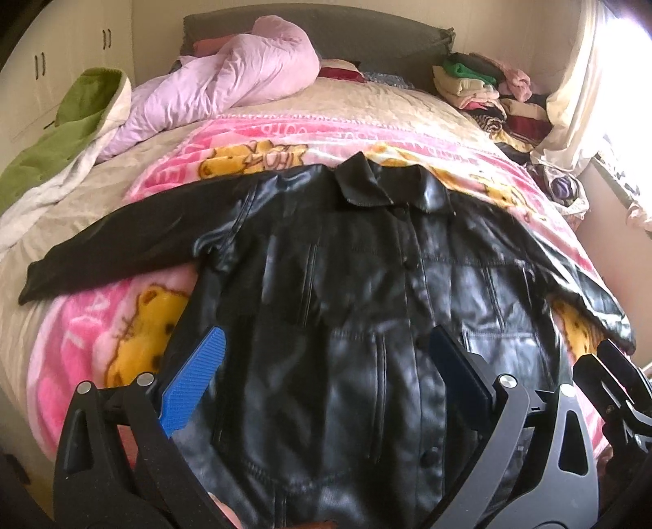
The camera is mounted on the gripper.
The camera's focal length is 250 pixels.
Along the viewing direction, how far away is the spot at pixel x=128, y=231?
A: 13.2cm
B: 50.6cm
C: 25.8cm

C

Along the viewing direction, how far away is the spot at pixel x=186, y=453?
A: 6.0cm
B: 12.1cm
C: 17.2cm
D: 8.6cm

B

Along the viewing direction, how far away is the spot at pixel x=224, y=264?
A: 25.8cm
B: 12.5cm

A

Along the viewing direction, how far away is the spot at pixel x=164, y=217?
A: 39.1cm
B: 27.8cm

B

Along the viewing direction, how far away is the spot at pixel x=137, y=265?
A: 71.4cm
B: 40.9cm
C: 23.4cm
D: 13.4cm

C

